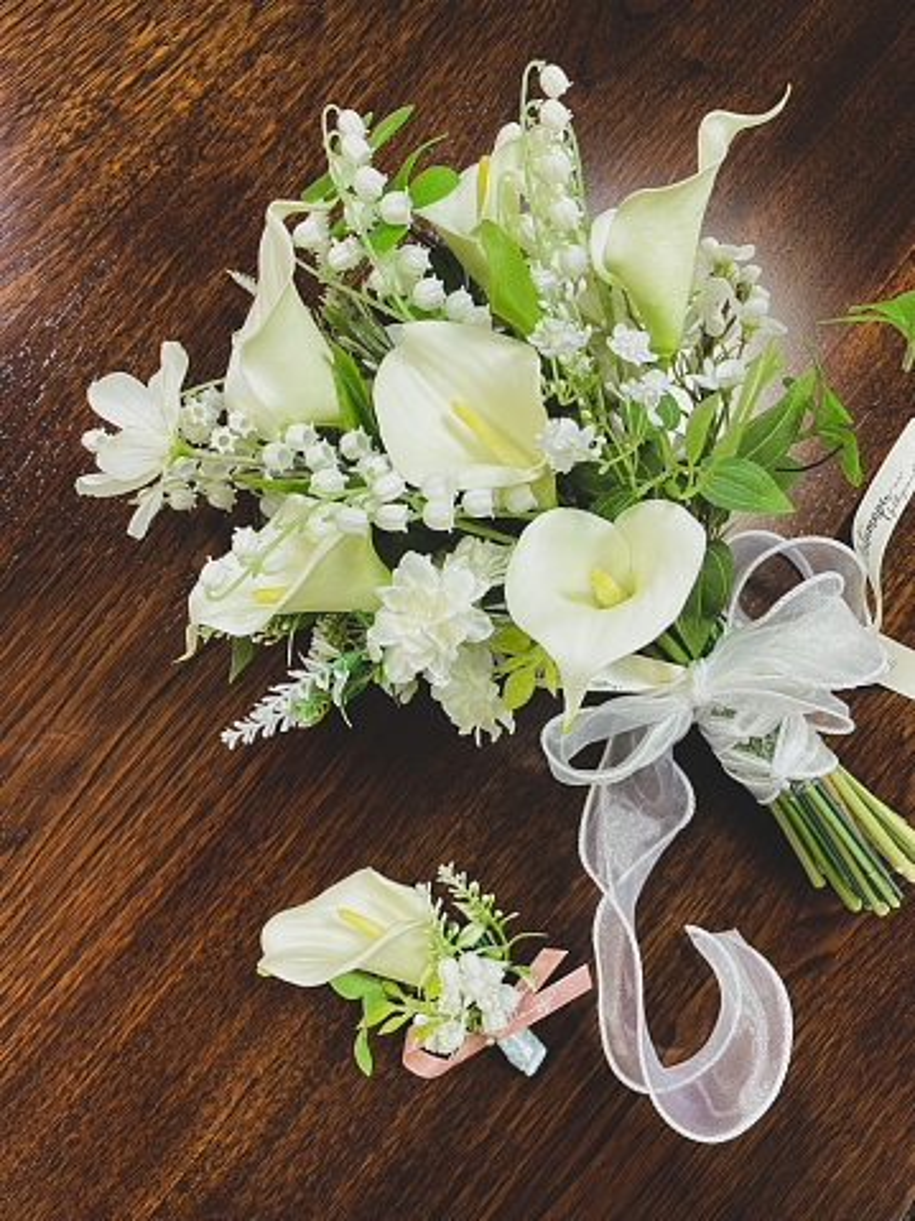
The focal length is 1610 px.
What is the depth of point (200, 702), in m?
0.629
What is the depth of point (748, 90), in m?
0.642
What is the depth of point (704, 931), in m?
0.621
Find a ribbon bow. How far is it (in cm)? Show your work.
Location: (661, 801)
Opposite edges: (661, 1112), (773, 536)
Size in pixels = sqrt((773 - 661)^2 + (1112 - 536)^2) = 587 px
Real size: about 21.7 cm
Depth = focal length * real size / size in pixels = 1610 * 21.7 / 587 = 59.5 cm
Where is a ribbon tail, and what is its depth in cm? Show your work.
Location: (740, 972)
Opposite edges: (612, 788), (735, 1135)
Size in pixels = sqrt((735 - 612)^2 + (1135 - 788)^2) = 368 px
Real size: about 13.7 cm
Depth = focal length * real size / size in pixels = 1610 * 13.7 / 368 = 59.9 cm
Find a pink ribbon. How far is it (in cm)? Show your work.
Location: (518, 1018)
Opposite edges: (411, 1071), (584, 967)
Size in pixels = sqrt((584 - 411)^2 + (1071 - 967)^2) = 202 px
Real size: about 7.7 cm
Depth = focal length * real size / size in pixels = 1610 * 7.7 / 202 = 61.4 cm
